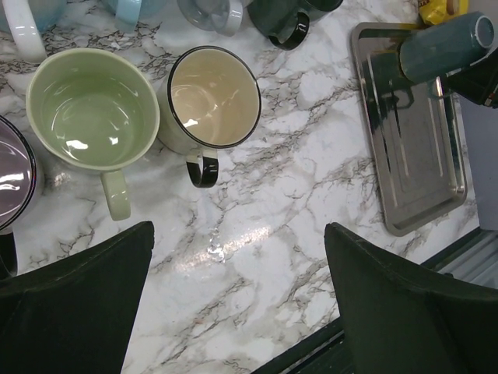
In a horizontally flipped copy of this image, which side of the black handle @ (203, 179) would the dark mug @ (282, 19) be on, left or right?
Left.

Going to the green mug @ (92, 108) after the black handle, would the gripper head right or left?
Left.

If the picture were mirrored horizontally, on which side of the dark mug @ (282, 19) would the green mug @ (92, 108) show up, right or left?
Right.

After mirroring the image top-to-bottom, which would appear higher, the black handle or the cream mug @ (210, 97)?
The black handle.

